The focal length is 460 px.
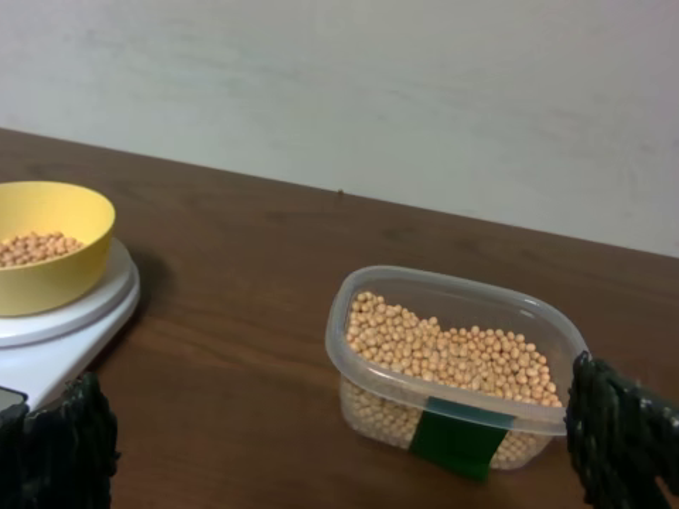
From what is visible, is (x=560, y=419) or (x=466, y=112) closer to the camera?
(x=560, y=419)

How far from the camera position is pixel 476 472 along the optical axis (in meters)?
0.28

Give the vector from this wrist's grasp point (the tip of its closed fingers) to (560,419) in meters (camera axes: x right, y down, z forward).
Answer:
(0.115, 0.049, 0.140)

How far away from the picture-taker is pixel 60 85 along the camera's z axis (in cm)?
60.5

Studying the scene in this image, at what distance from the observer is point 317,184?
2.044 feet

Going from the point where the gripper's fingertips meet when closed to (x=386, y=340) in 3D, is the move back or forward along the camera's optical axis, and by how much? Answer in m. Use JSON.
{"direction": "forward", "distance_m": 0.202}

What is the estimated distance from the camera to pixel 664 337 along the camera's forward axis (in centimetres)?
44.4

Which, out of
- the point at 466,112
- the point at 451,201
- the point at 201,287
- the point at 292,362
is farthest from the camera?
the point at 451,201

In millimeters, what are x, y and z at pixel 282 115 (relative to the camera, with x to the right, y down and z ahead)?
(-74, -178, 585)

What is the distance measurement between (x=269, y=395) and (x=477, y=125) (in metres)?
0.41

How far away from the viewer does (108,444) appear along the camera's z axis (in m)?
0.09

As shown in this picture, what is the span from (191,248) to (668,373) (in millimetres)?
448

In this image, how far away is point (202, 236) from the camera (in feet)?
1.57

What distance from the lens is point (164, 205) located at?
52.3 centimetres

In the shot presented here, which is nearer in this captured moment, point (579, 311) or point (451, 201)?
point (579, 311)

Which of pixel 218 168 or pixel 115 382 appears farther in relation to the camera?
pixel 218 168

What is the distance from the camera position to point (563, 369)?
11.52 inches

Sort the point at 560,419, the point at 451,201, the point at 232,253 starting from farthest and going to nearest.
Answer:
the point at 451,201 > the point at 232,253 > the point at 560,419

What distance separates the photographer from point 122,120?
61.7cm

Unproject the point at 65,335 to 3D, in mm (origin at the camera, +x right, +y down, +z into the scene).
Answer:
(-180, 53, 296)

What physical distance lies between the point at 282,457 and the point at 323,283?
0.19 m

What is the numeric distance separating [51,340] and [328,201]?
37.2 centimetres

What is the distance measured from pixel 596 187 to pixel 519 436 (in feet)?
1.41

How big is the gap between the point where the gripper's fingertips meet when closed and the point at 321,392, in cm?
23.5

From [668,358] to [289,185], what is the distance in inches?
18.02

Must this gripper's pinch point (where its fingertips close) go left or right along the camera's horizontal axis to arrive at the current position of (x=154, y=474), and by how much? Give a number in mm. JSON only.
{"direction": "left", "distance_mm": 100}

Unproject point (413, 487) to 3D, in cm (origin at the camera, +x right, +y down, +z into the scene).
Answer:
(4.4, 13.7, 27.1)
